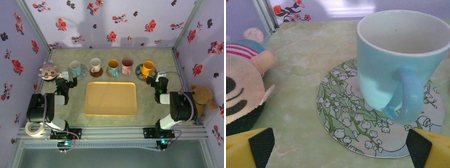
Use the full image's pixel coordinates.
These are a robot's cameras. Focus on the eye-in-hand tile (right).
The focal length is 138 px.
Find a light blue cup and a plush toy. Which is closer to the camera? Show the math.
Light blue cup: pixel (399, 61), depth ≈ 10.4 cm
Plush toy: pixel (242, 94), depth ≈ 14.5 cm
Depths: 10.4 < 14.5
Closer: light blue cup
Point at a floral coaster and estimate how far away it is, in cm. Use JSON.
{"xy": [341, 115], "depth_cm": 18.6}
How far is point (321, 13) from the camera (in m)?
0.414
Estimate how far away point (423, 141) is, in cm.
7.7
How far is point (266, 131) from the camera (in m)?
0.090
